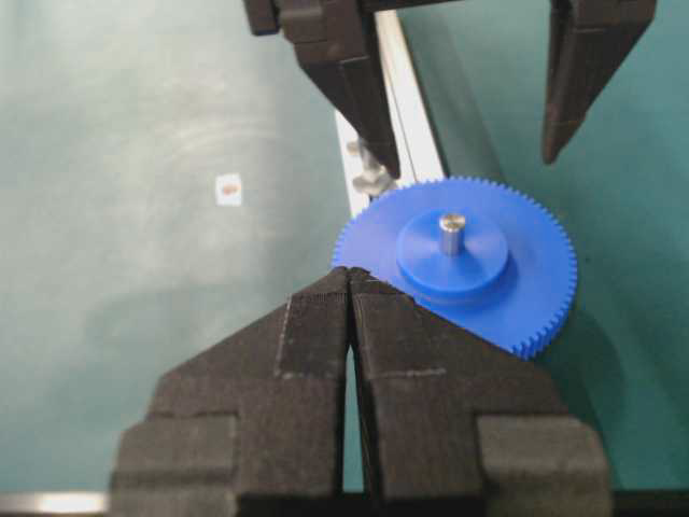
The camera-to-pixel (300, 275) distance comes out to 43.1 centimetres.
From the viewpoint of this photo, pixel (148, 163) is 51.8 centimetres away.
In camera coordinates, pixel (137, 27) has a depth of 65.0 centimetres.
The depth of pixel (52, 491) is 35.2 centimetres.
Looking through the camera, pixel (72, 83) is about 59.9 centimetres away.
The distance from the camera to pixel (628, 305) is 39.5 centimetres.
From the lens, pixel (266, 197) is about 48.0 centimetres away.
